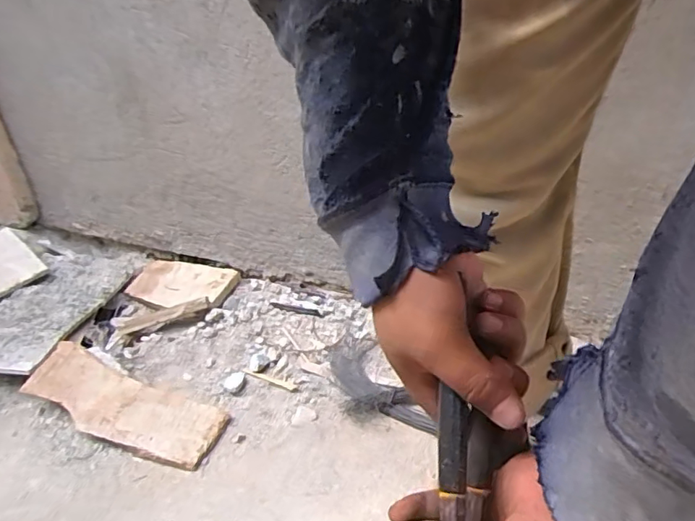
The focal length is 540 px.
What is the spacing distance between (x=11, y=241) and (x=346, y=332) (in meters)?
0.642

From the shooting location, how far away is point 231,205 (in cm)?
90.2

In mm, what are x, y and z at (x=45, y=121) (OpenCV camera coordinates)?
(-503, -232, 962)

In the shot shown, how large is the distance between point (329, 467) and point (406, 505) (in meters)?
0.386

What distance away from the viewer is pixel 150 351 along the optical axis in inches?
33.37

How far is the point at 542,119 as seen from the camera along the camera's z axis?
0.381 metres

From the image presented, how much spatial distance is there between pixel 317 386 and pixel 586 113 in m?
0.512

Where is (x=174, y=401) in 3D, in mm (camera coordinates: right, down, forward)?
(-225, 187, 733)

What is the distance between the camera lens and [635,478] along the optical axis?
0.198 m

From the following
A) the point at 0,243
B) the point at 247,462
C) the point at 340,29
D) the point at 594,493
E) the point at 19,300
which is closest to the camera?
the point at 594,493

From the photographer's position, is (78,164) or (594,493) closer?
(594,493)

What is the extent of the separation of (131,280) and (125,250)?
8.9cm

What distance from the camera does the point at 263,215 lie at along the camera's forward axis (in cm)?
89.3

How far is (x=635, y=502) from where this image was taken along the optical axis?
20.0cm

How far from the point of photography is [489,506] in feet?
0.896

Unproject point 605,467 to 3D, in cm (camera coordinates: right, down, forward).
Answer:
(10.5, 8.4, 20.9)

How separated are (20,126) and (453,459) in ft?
3.271

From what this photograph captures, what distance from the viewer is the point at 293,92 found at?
755mm

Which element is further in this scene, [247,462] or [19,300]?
[19,300]

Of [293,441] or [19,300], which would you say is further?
[19,300]

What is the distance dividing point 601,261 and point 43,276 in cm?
89.4

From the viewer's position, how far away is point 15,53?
886 millimetres

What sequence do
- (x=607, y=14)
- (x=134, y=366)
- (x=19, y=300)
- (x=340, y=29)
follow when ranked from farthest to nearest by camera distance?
(x=19, y=300) > (x=134, y=366) > (x=607, y=14) > (x=340, y=29)
